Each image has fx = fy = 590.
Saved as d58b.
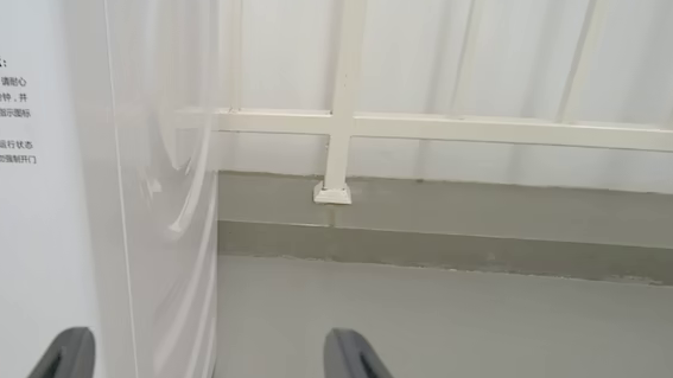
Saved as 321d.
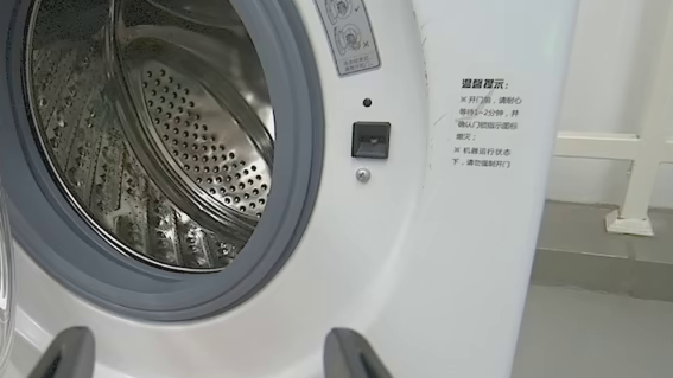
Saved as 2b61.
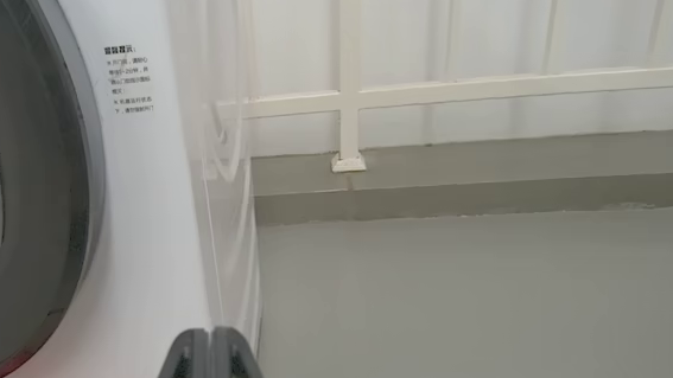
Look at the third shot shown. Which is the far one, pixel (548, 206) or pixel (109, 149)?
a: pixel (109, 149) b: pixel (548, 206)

b: pixel (548, 206)

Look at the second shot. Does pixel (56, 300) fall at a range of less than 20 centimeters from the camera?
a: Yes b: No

b: No

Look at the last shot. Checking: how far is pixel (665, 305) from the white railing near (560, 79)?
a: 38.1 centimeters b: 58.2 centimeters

b: 58.2 centimeters

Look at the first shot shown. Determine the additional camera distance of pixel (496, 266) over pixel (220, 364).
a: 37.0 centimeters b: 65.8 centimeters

a: 37.0 centimeters

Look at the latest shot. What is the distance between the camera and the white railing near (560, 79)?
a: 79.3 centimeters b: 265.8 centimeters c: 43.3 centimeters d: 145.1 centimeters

d: 145.1 centimeters

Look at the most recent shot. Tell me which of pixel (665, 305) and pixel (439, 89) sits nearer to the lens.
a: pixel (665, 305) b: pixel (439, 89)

a: pixel (665, 305)

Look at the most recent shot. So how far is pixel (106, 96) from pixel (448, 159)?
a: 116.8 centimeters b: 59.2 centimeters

a: 116.8 centimeters

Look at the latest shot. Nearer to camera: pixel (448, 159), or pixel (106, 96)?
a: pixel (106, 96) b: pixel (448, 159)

a: pixel (106, 96)

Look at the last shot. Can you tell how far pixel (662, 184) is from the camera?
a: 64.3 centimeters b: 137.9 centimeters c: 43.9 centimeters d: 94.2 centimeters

b: 137.9 centimeters

